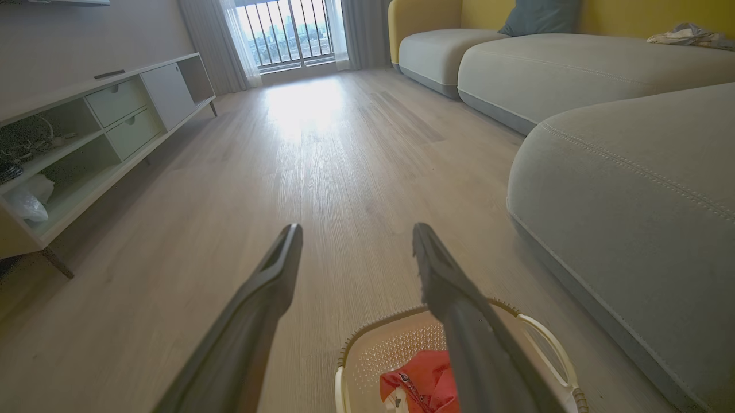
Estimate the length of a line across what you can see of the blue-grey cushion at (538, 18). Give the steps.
True size ~ 36.3 cm
Edges: (507, 18), (576, 18)
Size in the image = 576 - 507 = 69 px
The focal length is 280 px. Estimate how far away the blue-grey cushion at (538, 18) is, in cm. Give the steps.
Depth = focal length * true size / size in the image = 280 * 36.3 / 69 = 147.3 cm
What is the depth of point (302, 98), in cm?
241.1
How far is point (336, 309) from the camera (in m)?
0.649
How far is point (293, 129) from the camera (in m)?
1.769
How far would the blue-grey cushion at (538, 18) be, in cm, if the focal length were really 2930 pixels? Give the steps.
Depth = focal length * true size / size in the image = 2930 * 36.3 / 69 = 1541.4 cm
